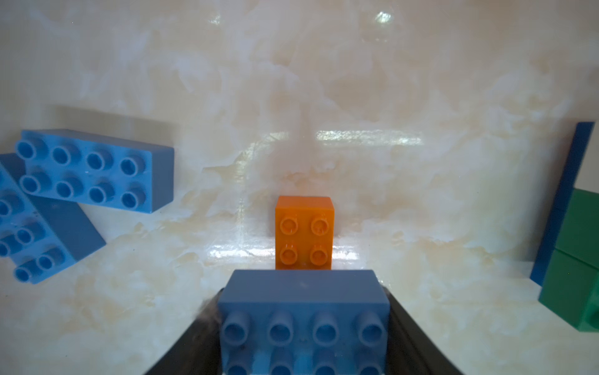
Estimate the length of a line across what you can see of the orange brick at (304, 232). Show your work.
Actual size ~ 3.1 cm
Edge pixels: (275, 232), (333, 232)
Size in the image = 333 - 275 = 58 px
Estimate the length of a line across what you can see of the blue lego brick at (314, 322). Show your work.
Actual size ~ 6.0 cm
Edge pixels: (223, 322), (388, 322)
Size in the image = 388 - 223 = 165 px
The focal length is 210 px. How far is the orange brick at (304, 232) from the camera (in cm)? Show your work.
Distance = focal length * actual size / size in the image = 210 * 3.1 / 58 = 11.2 cm
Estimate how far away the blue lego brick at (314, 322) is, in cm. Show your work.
Distance = focal length * actual size / size in the image = 210 * 6.0 / 165 = 7.6 cm
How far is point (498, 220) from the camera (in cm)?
13.3
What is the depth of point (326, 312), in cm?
7.6
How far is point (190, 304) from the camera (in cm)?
14.6
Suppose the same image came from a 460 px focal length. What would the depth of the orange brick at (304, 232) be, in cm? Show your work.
Distance = focal length * actual size / size in the image = 460 * 3.1 / 58 = 24.6 cm
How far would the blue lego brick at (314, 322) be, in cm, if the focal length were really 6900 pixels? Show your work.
Distance = focal length * actual size / size in the image = 6900 * 6.0 / 165 = 250.9 cm
